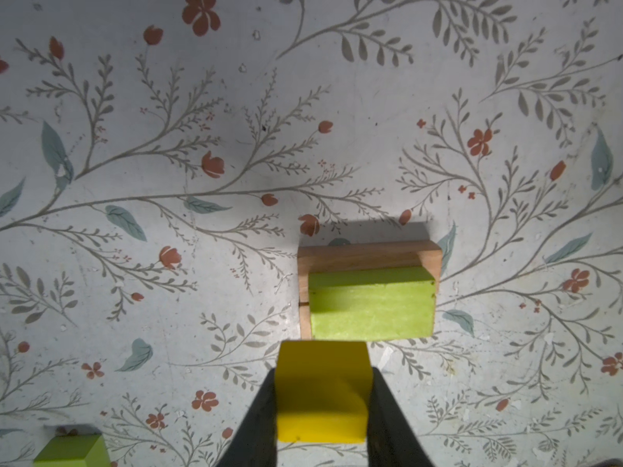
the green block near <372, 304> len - 6.0 centimeters
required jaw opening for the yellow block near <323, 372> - 3.0 centimeters
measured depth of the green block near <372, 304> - 12.5 centimeters
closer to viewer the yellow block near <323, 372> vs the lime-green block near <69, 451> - the yellow block
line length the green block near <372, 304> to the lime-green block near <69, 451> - 20.9 centimeters
